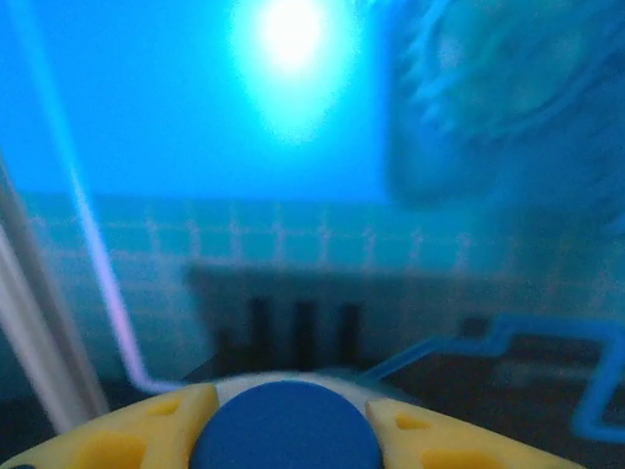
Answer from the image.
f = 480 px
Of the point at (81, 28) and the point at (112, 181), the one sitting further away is the point at (112, 181).
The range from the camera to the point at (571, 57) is 30.6 cm.
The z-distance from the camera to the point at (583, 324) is 41.9 cm.
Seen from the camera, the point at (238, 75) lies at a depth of 33.3 cm.
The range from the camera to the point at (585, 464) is 51.8 cm.
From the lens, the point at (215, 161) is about 37.1 cm away.
